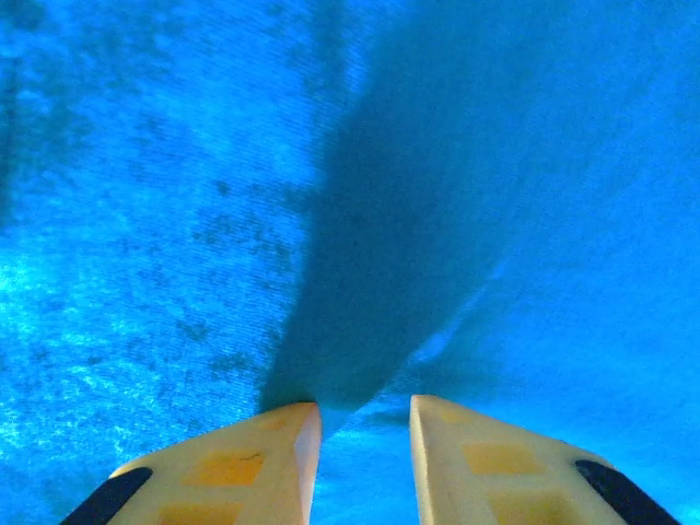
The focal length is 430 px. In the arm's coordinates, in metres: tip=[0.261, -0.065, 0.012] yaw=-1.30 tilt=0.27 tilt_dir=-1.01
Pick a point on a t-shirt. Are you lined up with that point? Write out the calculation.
T-shirt: at (165, 219)
Going straight down, the gripper lands at: (360, 415)
Gap right in the picture ≈ -0.032 m
Gap up in the picture ≈ 0.047 m
Picture right, in the arm's axes = (cos(yaw), sin(yaw)) = (cos(-1.30), sin(-1.30)) = (0.267, -0.964)
Picture up, in the arm's axes = (-sin(yaw), cos(yaw)) = (0.964, 0.267)
Move = gap right × picture right + gap up × picture up = -0.032 × (0.267, -0.964) + 0.047 × (0.964, 0.267) = (0.037, 0.043) m
Goal = tip + move = (0.261, -0.065) + (0.037, 0.043) = (0.298, -0.022) m
Length of the move = √(0.037² + 0.043²) = 0.057 m
Lined up (within 0.02 m)? 0.057 ≥ 0.02, so no
